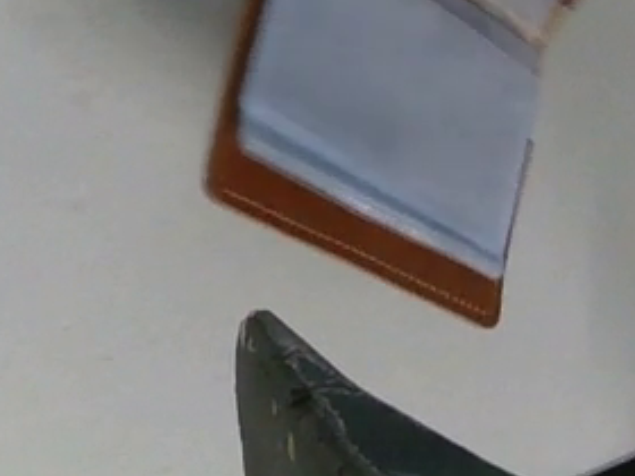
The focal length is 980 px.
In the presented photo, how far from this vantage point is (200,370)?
0.286 meters

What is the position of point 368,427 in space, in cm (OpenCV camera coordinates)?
(0.5, 1.9, 10.2)

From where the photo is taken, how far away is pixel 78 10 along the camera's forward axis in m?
0.231

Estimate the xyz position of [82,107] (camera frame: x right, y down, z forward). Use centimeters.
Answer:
(-5.9, -3.3, 24.0)

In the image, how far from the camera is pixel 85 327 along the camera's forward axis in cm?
26.1

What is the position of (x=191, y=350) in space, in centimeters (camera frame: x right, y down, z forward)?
(-3.7, 3.2, 28.2)

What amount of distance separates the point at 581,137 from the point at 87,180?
0.165 metres

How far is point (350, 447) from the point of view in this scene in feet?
0.313

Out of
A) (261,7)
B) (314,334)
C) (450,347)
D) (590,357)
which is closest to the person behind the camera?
(261,7)

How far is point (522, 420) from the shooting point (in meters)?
0.365

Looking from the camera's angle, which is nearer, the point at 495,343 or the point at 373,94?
the point at 373,94

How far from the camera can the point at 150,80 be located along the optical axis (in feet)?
0.810

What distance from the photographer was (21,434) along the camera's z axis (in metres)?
0.261

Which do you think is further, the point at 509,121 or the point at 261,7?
the point at 509,121

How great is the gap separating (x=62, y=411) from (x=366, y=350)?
0.099 metres

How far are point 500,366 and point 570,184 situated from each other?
64mm

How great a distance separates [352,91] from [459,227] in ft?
0.158

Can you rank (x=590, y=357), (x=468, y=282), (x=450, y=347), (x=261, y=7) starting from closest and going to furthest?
(x=261, y=7) < (x=468, y=282) < (x=450, y=347) < (x=590, y=357)

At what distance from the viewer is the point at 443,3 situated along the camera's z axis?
272 mm

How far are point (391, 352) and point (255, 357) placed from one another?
19.0cm

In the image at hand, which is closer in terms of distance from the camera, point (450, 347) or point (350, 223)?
point (350, 223)

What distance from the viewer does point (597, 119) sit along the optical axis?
0.333 m

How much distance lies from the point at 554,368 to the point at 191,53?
0.183m
